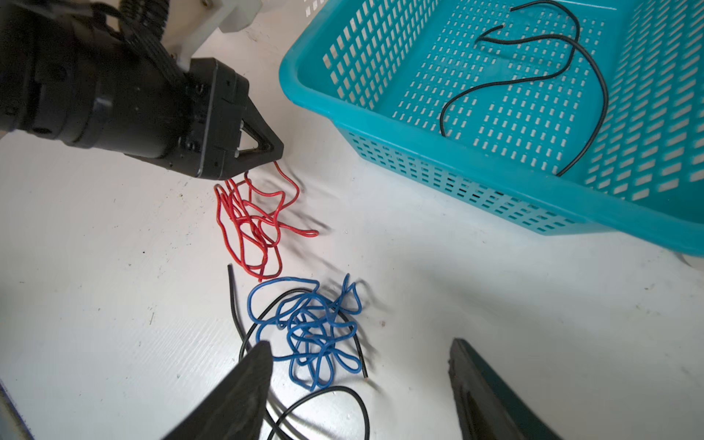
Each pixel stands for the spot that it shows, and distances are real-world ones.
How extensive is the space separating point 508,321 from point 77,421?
36.3cm

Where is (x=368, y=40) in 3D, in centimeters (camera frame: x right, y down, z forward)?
(1.0, -15.2, 23.0)

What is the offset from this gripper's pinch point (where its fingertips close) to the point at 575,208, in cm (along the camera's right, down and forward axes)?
(10.0, -5.4, 1.8)

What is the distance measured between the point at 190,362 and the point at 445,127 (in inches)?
12.46

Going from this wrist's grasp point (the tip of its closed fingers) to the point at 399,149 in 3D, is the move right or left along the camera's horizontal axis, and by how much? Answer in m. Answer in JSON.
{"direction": "right", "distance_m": 0.023}

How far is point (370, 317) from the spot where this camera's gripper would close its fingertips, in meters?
0.114

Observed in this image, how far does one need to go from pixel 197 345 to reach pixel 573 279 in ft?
1.040

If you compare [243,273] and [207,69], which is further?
[243,273]

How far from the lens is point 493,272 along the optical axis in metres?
0.203

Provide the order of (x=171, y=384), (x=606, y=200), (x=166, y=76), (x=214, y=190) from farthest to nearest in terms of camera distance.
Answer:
(x=214, y=190)
(x=171, y=384)
(x=166, y=76)
(x=606, y=200)

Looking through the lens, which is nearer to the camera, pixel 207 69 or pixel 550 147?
pixel 207 69

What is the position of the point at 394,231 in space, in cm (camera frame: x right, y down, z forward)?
(3.5, 1.4, 22.9)

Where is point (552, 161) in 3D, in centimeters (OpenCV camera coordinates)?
(17.9, -4.6, 22.7)

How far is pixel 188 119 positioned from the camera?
158mm

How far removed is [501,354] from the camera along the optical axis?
18.2 centimetres

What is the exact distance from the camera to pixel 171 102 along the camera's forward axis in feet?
0.487

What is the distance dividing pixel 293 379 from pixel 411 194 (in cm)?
18.0

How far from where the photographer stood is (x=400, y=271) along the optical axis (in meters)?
0.215

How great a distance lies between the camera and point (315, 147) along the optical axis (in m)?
0.279

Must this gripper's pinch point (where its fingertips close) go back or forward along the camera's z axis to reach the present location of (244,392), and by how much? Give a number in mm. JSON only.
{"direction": "back", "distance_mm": 20}

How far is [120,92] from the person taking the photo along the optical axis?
0.126 metres

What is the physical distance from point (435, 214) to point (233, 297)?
201mm

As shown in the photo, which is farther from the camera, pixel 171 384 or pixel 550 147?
pixel 550 147

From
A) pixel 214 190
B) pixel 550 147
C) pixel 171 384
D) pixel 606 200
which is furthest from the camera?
pixel 214 190

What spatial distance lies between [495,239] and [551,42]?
9.23 inches

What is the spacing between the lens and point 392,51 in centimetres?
26.4

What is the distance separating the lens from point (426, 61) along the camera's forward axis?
0.971ft
